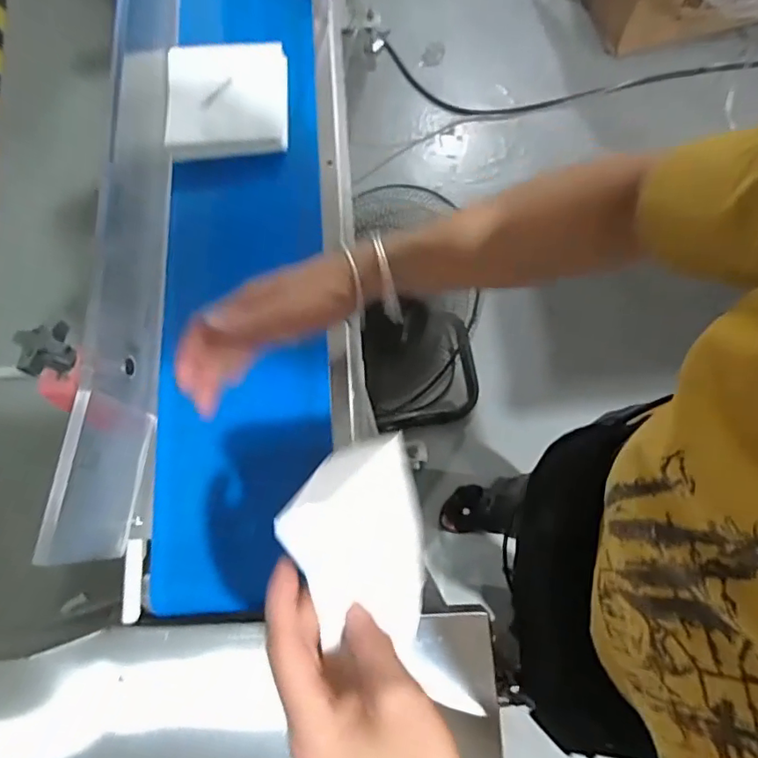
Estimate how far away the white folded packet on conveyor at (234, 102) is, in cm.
53.4
